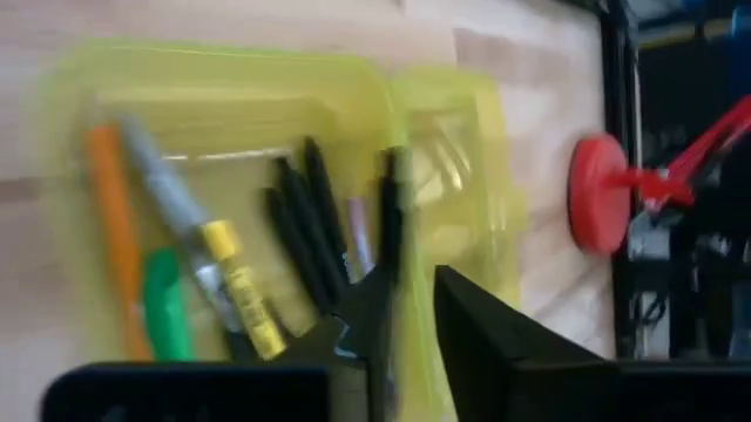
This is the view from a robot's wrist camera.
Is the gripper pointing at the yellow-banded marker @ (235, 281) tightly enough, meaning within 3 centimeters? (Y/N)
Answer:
N
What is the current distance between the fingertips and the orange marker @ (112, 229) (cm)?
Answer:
About 11.0 centimeters.
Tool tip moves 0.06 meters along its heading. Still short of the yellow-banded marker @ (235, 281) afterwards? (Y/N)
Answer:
N
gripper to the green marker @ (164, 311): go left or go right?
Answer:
Left, that's it.
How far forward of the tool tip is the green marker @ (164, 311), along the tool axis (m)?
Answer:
0.026 meters or so.
